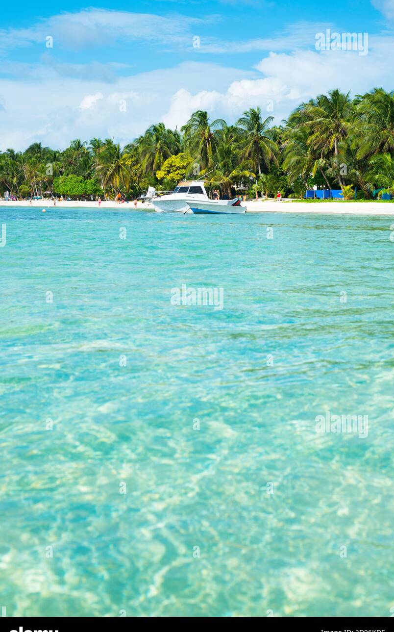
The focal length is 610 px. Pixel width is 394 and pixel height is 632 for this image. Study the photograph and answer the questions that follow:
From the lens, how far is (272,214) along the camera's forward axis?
52157mm

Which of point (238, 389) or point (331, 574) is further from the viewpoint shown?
point (238, 389)

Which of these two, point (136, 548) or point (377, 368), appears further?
point (377, 368)

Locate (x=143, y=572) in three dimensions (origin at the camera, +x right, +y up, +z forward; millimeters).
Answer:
(-303, -1452, 3424)

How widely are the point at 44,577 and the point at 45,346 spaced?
4.51m

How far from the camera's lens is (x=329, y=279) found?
13703 mm

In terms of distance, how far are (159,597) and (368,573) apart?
1.17 metres

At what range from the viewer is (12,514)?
391 cm

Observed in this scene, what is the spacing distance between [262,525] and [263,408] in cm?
190

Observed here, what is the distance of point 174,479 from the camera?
4.39m

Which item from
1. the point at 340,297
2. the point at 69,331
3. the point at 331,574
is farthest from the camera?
the point at 340,297

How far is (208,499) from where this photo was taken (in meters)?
4.12

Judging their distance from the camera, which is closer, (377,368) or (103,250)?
(377,368)

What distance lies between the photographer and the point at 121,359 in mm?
7129

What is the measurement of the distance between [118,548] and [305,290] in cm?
904

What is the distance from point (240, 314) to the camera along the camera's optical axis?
9712 millimetres

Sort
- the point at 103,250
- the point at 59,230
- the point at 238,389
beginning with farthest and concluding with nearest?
1. the point at 59,230
2. the point at 103,250
3. the point at 238,389

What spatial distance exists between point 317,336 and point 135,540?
504 centimetres

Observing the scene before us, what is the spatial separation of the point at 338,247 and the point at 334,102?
40.6m

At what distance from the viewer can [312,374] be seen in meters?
6.57

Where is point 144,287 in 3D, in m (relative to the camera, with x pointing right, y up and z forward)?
(-1.09, 0.59, 12.64)

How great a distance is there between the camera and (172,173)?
71.2 meters

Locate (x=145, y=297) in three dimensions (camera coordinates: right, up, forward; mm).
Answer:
(-958, 348, 11362)
